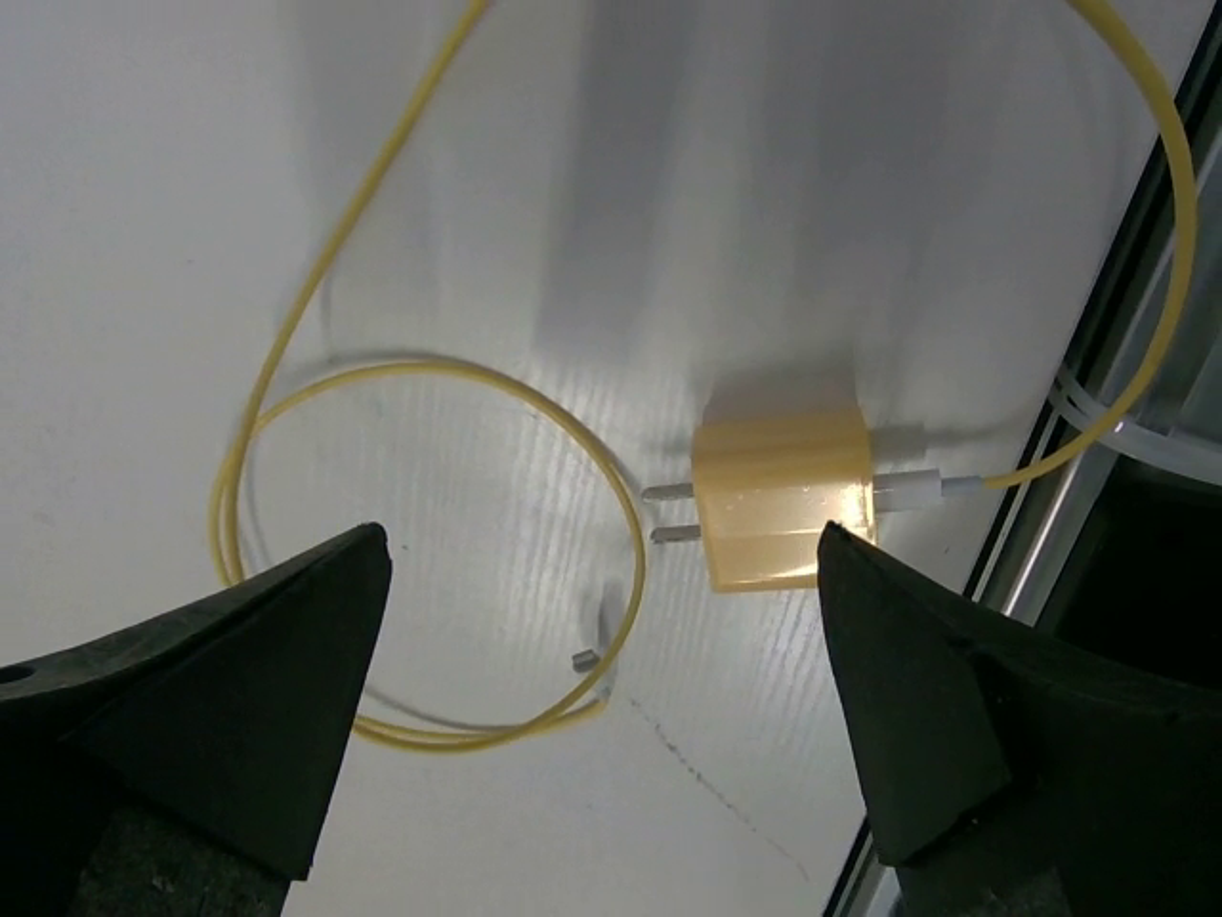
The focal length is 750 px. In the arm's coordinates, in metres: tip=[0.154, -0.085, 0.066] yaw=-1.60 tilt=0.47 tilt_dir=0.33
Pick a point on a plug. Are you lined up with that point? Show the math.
Plug: pixel (774, 478)
Spot straight below the gripper: (650, 427)
Gap right in the picture ≈ 0.034 m
Gap up in the picture ≈ -0.001 m
Picture right, in the arm's axes = (cos(yaw), sin(yaw)) = (cos(-1.60), sin(-1.60)) = (-0.029, -1.000)
Picture up, in the arm's axes = (-sin(yaw), cos(yaw)) = (1.000, -0.029)
Move = gap right × picture right + gap up × picture up = 0.034 × (-0.029, -1.000) + (-0.001) × (1.000, -0.029) = (-0.002, -0.034) m
Target = tip + move = (0.154, -0.085) + (-0.002, -0.034) = (0.152, -0.119) m
Length of the move = √((-0.002)² + (-0.034)²) = 0.034 m
Lined up (within 0.02 m)? 0.034 ≥ 0.02, so no
